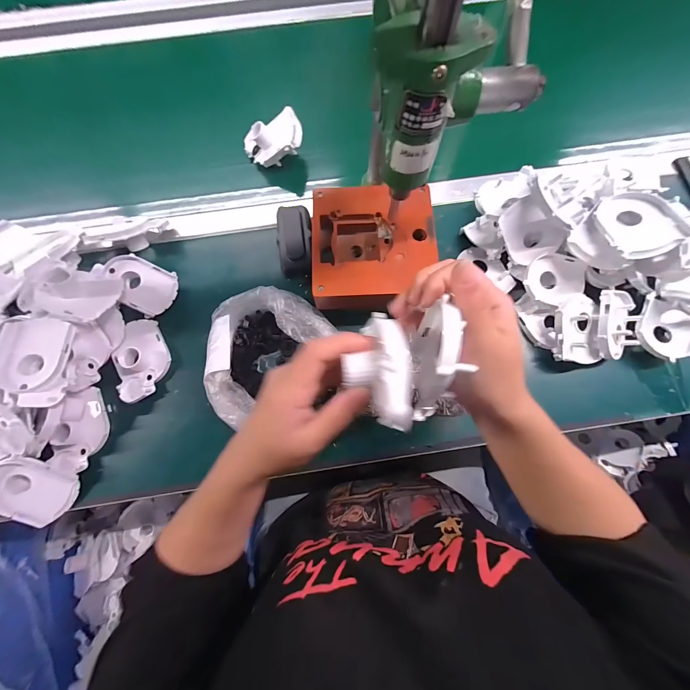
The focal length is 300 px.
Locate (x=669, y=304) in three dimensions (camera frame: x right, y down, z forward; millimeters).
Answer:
(424, -53, 391)

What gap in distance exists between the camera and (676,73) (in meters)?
1.084

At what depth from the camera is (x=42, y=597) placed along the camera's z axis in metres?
0.507

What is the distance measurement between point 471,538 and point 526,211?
0.360m

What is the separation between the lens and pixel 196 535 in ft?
0.835

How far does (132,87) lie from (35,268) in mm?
1112

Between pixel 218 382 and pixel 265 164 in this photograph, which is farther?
pixel 265 164

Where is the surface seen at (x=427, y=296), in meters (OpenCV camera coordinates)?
(0.056, -0.033, 0.203)

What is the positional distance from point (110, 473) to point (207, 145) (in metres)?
1.395

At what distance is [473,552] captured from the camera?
22.0 centimetres

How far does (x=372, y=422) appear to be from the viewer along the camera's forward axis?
37.7cm

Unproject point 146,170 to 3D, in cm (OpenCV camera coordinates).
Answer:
(-82.5, -72.8, 124.5)

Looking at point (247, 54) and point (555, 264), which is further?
point (247, 54)

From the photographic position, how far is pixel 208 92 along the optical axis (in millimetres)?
1156

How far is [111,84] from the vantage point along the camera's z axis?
1007 millimetres

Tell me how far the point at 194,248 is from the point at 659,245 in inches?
22.87

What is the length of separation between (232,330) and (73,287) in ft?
0.622

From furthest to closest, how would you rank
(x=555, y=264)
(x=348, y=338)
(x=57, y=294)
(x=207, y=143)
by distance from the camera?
1. (x=207, y=143)
2. (x=555, y=264)
3. (x=57, y=294)
4. (x=348, y=338)

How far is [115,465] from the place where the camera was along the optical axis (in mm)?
379

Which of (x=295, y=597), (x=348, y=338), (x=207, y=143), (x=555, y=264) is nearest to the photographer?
(x=348, y=338)

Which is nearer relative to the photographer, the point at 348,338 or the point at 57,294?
the point at 348,338

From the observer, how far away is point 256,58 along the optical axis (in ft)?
3.685

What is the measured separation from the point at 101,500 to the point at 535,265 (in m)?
0.619
